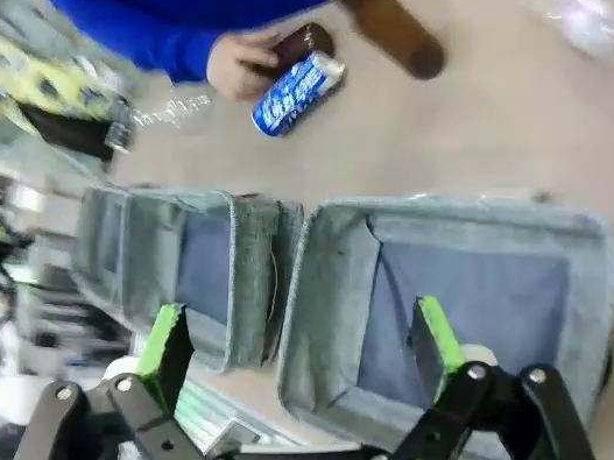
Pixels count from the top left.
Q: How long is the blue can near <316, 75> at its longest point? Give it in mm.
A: about 135mm
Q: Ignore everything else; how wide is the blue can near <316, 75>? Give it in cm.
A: about 5.4cm
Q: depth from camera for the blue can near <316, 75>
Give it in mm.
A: about 512mm
